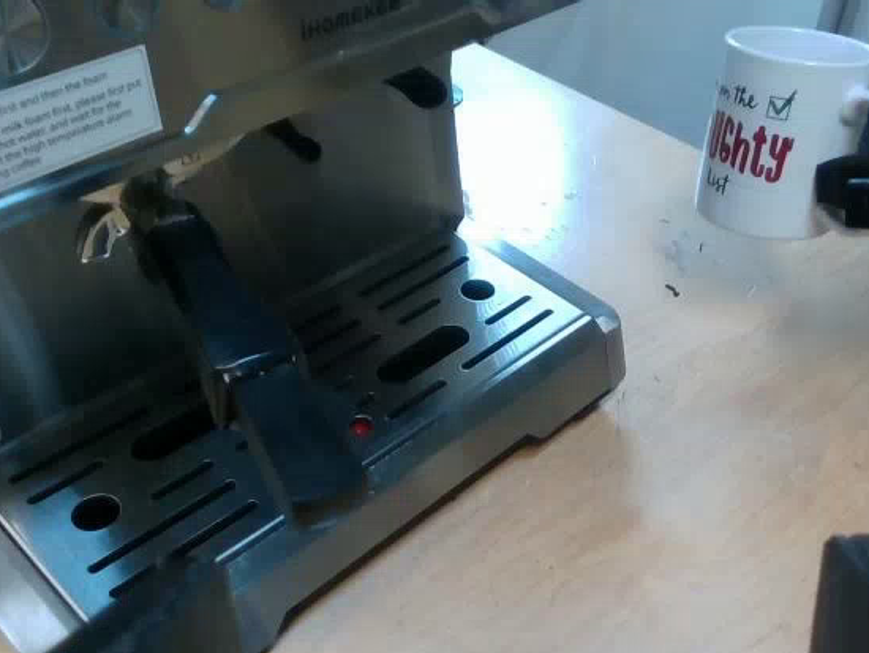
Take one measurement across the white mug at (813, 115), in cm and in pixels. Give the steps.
Actual size ≈ 11.4 cm
Opposite edges: (790, 238), (830, 33)
Size in pixels = √((830 - 790)² + (238 - 33)²) = 209 px
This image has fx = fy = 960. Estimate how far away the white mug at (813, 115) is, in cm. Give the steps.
Depth = focal length · actual size / size in pixels = 960 · 11.4 / 209 = 52.4 cm
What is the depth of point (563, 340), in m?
0.49
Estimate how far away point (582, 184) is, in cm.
70.2
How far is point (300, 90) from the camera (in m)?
0.28
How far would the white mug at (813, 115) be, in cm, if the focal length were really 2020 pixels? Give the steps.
Depth = focal length · actual size / size in pixels = 2020 · 11.4 / 209 = 110.2 cm
